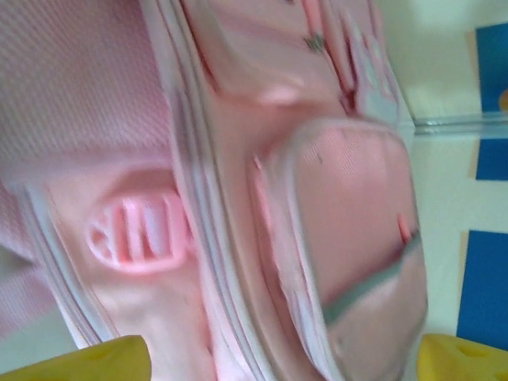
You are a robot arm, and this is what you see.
Input: Would a person facing the camera see the teal trim strip at 334,311 to the left of the zip at 69,302?
Output: Yes.
Input: In the camera's view, which way would the teal trim strip at 334,311 need to slide to line up with the zip at 69,302: left or right?
Output: Left.
